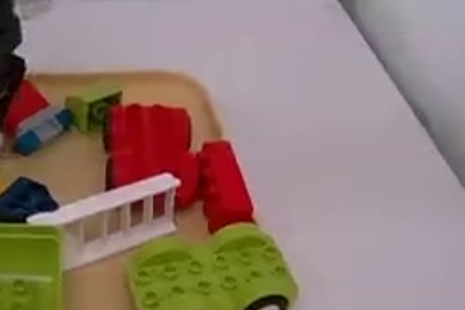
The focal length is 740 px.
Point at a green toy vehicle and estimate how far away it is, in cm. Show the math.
Location: (191, 286)
Edge pixels: (133, 300), (287, 266)
Size in pixels = sqrt((287 - 133)**2 + (300 - 266)**2) = 158 px
Actual size ~ 9.2 cm
Depth = focal length * actual size / size in pixels = 740 * 9.2 / 158 = 43.1 cm
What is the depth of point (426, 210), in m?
0.534
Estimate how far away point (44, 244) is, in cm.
41.9
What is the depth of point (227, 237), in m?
0.448
